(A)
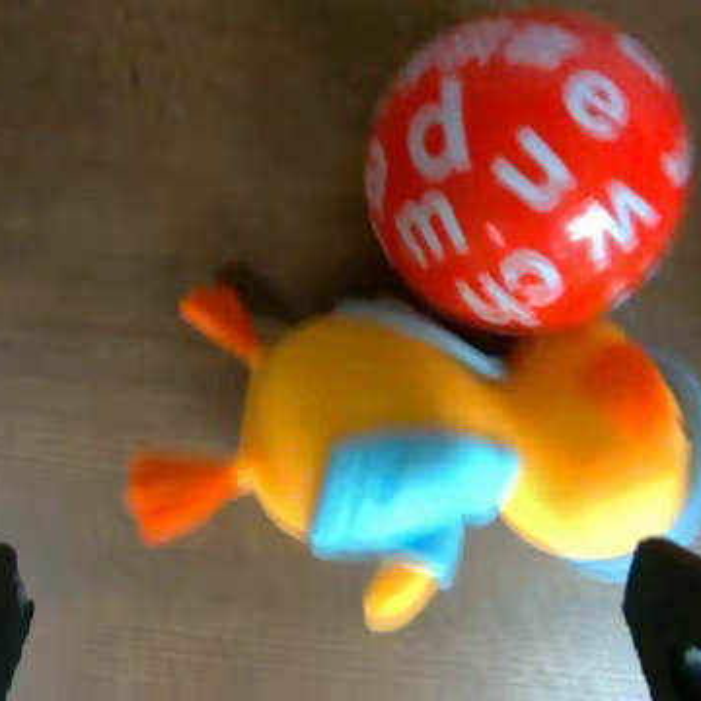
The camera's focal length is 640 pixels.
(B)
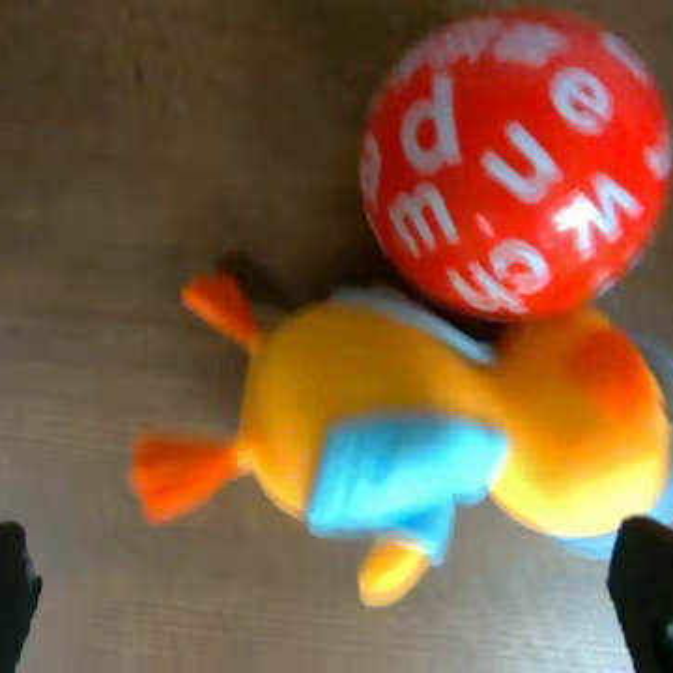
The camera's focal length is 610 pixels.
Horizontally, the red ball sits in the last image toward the right.
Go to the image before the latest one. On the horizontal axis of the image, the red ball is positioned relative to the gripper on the right.
